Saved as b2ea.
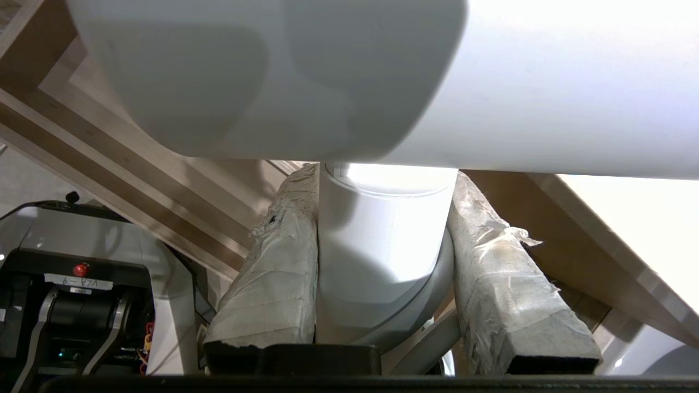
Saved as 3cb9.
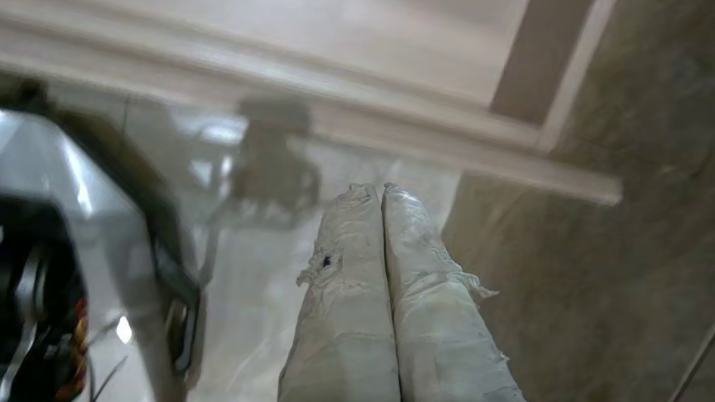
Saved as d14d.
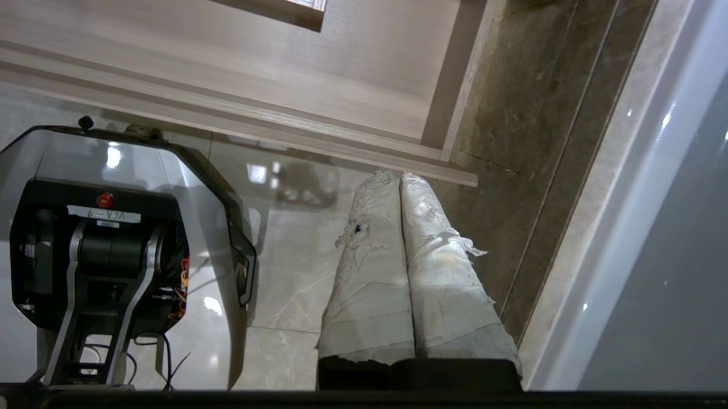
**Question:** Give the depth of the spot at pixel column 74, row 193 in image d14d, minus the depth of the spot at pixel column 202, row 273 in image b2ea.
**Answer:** -12.7 centimeters

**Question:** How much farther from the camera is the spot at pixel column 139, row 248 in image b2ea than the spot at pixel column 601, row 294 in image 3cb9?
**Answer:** 23.8 centimeters

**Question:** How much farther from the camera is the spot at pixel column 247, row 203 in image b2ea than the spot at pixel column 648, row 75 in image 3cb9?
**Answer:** 25.0 centimeters

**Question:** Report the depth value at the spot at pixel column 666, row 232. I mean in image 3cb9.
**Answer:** roughly 43.9 centimeters

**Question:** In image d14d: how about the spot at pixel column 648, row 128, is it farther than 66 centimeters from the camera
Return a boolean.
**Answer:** false

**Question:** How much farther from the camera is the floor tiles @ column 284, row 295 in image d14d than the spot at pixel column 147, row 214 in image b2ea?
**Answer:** 57.8 centimeters

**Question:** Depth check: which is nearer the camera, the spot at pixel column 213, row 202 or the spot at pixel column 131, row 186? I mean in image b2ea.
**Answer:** the spot at pixel column 131, row 186

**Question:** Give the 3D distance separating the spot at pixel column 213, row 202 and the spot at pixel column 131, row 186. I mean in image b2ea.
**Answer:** roughly 17.2 centimeters

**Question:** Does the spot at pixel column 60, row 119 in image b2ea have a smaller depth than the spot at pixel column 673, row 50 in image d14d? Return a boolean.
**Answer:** false

